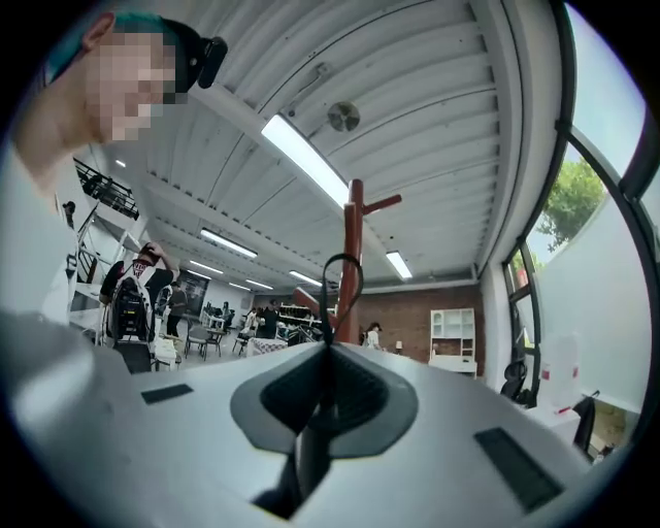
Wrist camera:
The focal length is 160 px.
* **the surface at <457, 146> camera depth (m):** 1.0
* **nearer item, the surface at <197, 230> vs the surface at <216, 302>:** surface at <197, 230>
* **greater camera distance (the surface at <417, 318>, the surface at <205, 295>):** surface at <205, 295>
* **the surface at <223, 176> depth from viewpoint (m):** 1.7
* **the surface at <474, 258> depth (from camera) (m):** 2.8
